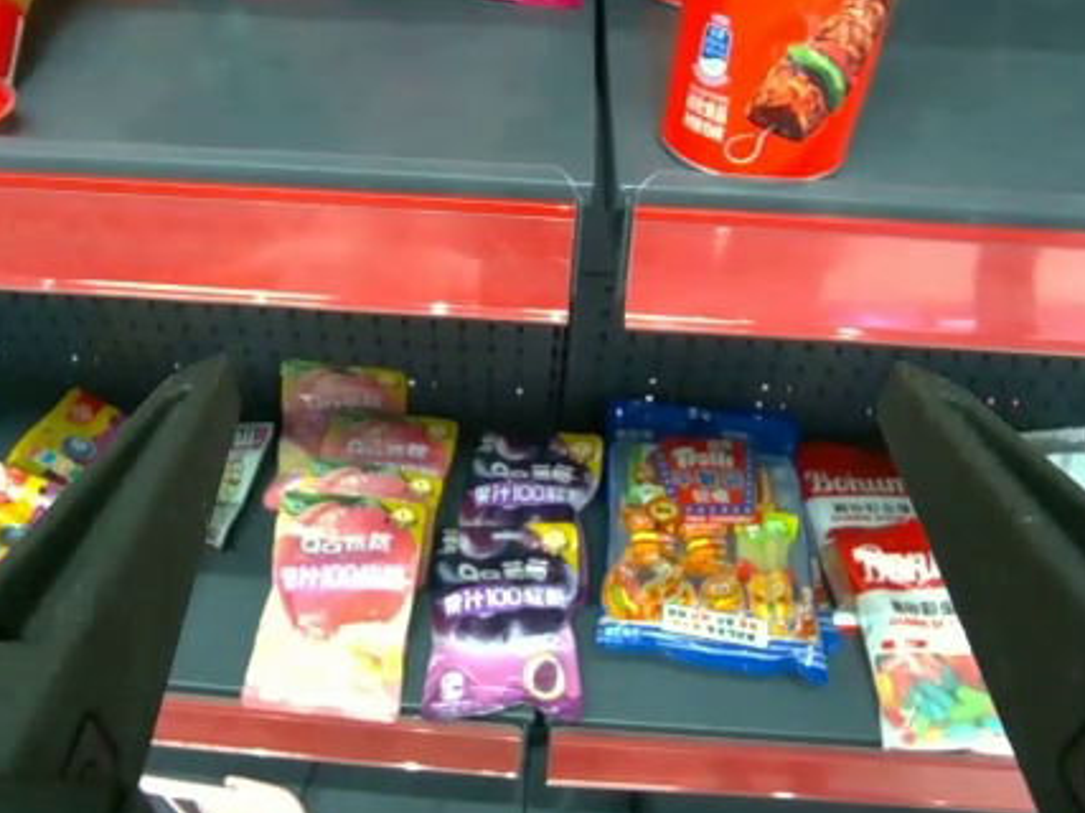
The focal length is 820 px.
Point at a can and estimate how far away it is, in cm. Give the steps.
Location: (788, 13)
Endpoints: (676, 40), (871, 74)
Size in pixels = √((871 - 676)² + (74 - 40)²) = 198 px
True size ≈ 6.1 cm
Distance = focal length × true size / size in pixels = 820 × 6.1 / 198 = 25.3 cm
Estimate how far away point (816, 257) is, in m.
0.258
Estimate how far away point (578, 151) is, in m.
0.281
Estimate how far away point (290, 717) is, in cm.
57.0
